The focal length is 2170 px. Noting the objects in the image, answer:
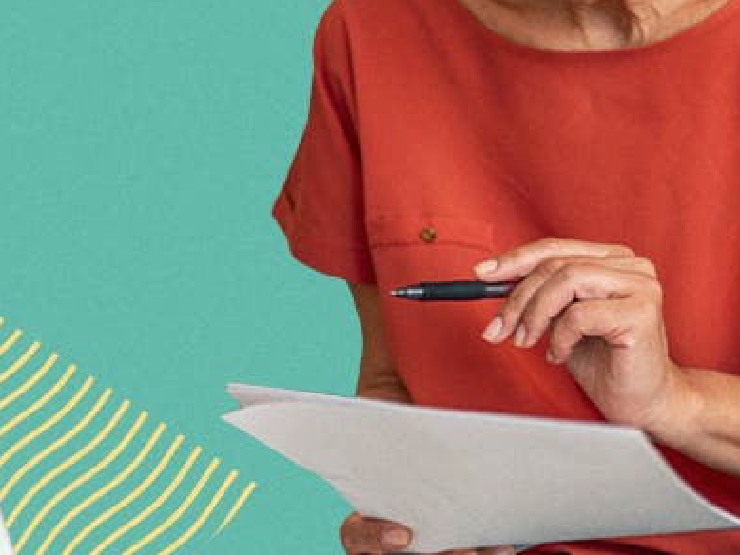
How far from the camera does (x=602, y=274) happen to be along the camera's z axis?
1.09 metres

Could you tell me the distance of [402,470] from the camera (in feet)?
3.28

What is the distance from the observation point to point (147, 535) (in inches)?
65.1

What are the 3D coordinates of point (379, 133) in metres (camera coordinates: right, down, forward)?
(0.01, -0.09, 1.40)

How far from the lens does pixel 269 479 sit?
5.47 ft

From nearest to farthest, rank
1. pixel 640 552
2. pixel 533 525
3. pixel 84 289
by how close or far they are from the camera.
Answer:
pixel 533 525, pixel 640 552, pixel 84 289

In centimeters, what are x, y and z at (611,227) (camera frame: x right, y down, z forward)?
(15, -3, 134)

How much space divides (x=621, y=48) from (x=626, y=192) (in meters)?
0.09

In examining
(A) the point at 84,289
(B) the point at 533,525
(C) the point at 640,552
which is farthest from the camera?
(A) the point at 84,289

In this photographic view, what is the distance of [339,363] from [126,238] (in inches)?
7.4

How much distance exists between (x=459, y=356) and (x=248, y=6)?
0.41m

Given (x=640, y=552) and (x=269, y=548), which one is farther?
(x=269, y=548)

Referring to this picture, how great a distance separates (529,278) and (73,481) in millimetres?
656

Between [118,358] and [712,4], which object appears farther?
[118,358]

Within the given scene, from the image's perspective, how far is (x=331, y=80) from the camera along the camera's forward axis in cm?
146

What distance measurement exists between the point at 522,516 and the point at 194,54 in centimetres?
71

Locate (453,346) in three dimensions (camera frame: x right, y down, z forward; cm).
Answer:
(5, 4, 137)

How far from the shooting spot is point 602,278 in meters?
1.09

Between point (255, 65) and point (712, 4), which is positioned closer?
point (712, 4)

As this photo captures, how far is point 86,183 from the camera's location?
1.64 metres

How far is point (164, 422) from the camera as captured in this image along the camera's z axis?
165 cm

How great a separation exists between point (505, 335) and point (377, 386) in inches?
14.6

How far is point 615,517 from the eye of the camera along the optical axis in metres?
0.98
